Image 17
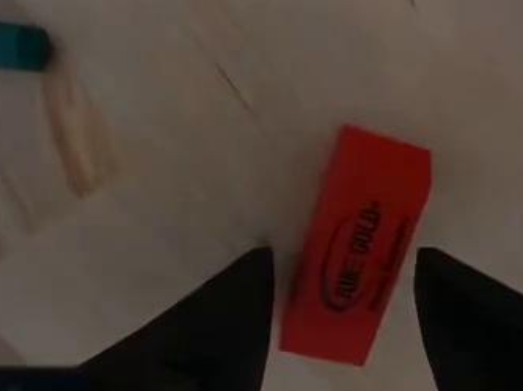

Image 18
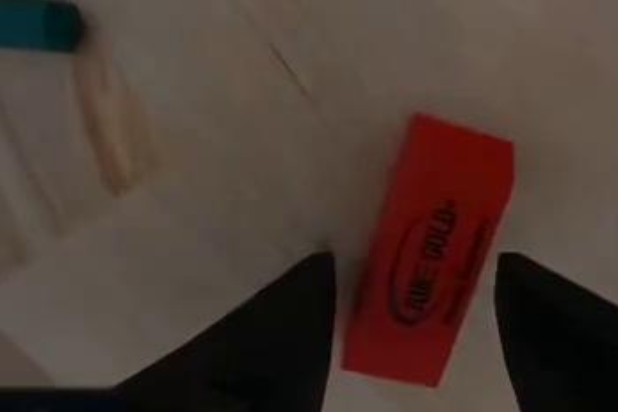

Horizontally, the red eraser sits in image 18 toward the right.
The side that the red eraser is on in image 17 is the right.
